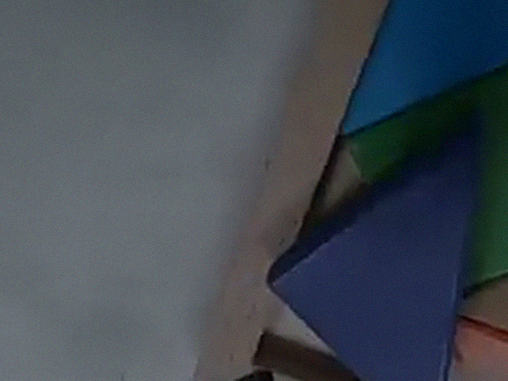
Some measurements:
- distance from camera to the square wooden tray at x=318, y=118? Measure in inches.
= 6.4
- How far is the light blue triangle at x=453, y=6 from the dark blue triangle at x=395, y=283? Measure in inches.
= 2.0
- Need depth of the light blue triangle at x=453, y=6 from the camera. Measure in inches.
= 6.0
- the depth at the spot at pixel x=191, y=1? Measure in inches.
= 6.2
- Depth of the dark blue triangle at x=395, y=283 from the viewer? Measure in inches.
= 6.6
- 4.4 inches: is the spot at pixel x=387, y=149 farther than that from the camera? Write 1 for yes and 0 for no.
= 1
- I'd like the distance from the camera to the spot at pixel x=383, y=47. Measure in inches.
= 6.2
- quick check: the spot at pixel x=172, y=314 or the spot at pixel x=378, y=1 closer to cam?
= spot at pixel x=378, y=1
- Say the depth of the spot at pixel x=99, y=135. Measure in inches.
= 6.7
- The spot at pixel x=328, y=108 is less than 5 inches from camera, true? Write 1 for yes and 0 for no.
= 0
